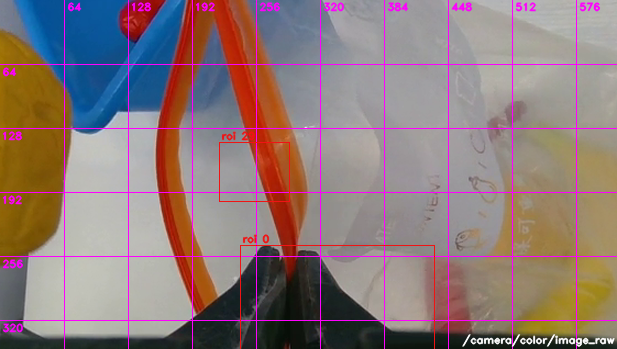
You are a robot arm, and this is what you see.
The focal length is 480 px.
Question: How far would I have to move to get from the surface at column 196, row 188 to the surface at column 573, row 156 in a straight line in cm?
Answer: 32.7 cm.

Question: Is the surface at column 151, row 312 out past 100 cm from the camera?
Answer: No.

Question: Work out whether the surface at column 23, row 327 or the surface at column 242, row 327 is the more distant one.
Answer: The surface at column 23, row 327.

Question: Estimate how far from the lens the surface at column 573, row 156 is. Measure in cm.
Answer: 28.3 cm.

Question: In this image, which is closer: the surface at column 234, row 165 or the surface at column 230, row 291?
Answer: The surface at column 230, row 291.

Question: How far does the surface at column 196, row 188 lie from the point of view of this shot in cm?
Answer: 46.8 cm.

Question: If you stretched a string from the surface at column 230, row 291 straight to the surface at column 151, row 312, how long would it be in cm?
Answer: 43.8 cm.

